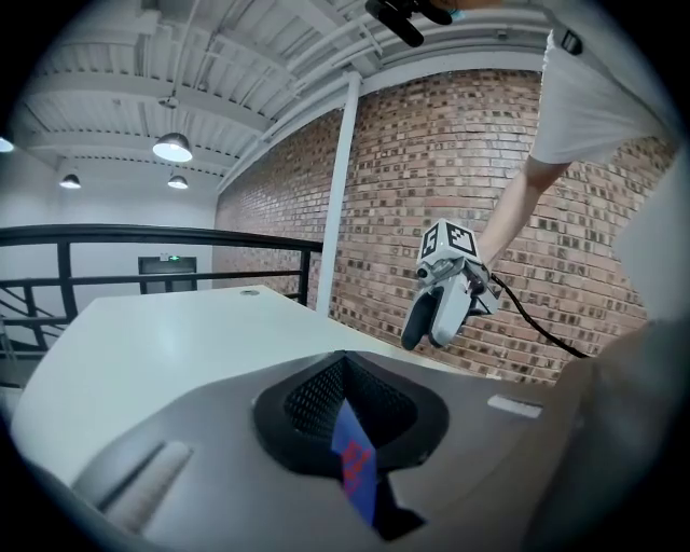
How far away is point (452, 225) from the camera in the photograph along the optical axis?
214 mm

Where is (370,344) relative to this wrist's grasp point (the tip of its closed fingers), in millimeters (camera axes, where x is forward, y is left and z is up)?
(202, -41, -90)

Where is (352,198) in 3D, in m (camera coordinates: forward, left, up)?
(1.140, -0.043, 0.548)

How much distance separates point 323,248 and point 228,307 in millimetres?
765

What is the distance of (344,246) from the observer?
1.194 meters

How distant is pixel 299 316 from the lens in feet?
1.326

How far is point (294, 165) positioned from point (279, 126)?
2.596 feet

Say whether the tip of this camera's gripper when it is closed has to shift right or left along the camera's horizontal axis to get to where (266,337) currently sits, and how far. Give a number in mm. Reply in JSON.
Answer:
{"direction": "left", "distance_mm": 163}

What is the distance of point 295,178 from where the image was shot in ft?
5.134

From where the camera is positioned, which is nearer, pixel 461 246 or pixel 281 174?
pixel 461 246

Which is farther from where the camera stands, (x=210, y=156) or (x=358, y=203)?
(x=210, y=156)

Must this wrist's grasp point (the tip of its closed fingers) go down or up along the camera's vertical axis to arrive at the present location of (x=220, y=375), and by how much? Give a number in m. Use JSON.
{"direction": "down", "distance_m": 0.089}

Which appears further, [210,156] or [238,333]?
[210,156]

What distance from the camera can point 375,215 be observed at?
40.53 inches

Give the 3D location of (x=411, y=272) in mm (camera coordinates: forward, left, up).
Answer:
(905, -376, 6)

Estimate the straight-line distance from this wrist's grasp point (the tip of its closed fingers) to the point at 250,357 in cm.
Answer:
21.6

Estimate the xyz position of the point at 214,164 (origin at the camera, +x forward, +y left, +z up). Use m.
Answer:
(2.821, 3.144, 2.598)

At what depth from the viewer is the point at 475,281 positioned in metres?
0.187

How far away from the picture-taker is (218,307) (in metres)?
0.366

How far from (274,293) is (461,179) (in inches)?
41.61

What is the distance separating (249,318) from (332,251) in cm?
77.8

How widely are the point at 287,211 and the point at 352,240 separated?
3.121 feet

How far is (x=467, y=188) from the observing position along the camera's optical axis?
688 millimetres

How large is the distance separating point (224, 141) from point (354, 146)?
337.4 centimetres

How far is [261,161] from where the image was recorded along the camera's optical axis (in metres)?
2.169

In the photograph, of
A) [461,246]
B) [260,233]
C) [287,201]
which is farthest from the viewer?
[260,233]

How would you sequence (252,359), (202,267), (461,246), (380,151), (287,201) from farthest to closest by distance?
(202,267)
(287,201)
(380,151)
(252,359)
(461,246)
